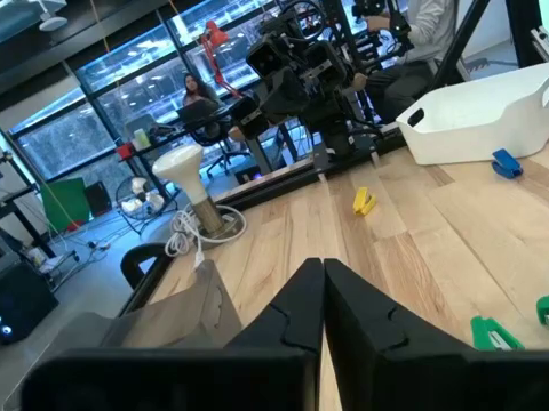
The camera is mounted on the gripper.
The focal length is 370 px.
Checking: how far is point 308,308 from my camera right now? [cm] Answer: 7.2
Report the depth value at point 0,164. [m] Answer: 4.186
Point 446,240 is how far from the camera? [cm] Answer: 39.1
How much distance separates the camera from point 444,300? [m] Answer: 0.318
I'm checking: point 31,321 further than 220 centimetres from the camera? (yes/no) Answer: yes
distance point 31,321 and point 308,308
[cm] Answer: 387.5
